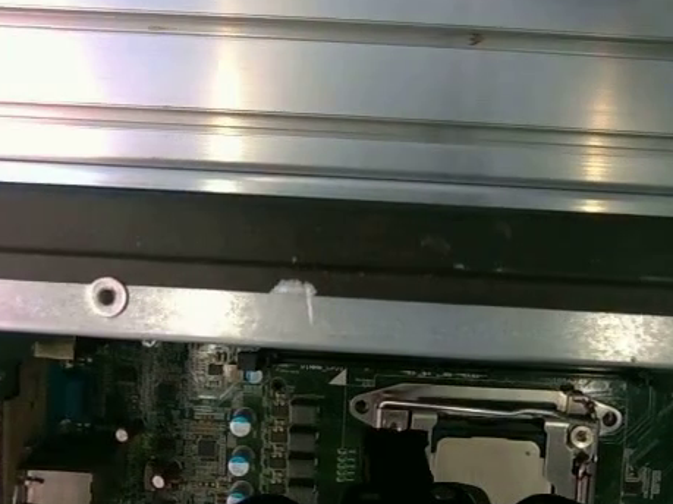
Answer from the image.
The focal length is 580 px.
Of point 546,166 and the socket near 491,422, the shallower in depth is the socket near 491,422.
Depth-wise, point 447,450 exceeds point 619,233 by 14.7 cm.
The depth at point 541,485 is 21.5 cm.
The range from the camera to point 364,289 is 7.1 cm.
